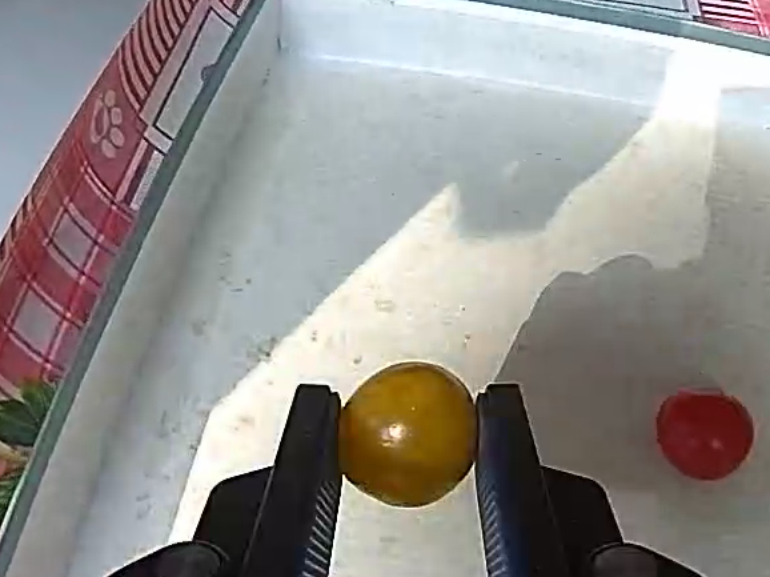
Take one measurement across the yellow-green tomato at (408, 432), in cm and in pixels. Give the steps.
True size ~ 2.1 cm
Edges: (408, 361), (408, 507)
Apparent size = 507 - 361 = 146 px
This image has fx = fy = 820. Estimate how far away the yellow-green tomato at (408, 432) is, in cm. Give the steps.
Distance from the camera = focal length * true size / apparent size = 820 * 2.1 / 146 = 11.8 cm
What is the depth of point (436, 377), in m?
0.117
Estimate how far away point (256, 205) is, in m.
0.241
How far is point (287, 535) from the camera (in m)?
0.080
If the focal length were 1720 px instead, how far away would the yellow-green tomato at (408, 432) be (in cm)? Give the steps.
Distance from the camera = focal length * true size / apparent size = 1720 * 2.1 / 146 = 24.7 cm
